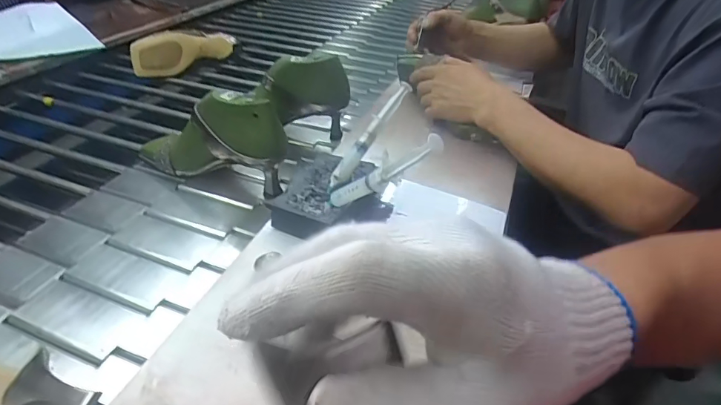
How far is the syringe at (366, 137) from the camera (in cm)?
50.2
